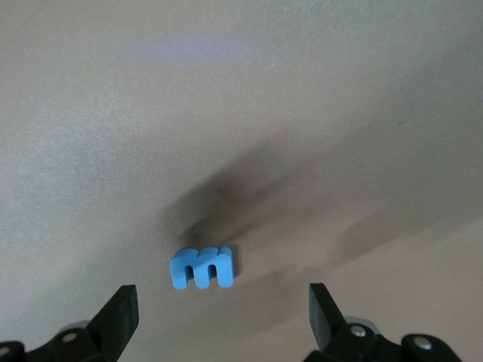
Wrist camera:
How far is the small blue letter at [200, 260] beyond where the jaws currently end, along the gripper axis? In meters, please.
0.005 meters.
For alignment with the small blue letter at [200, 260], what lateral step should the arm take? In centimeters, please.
1.4 centimeters left.
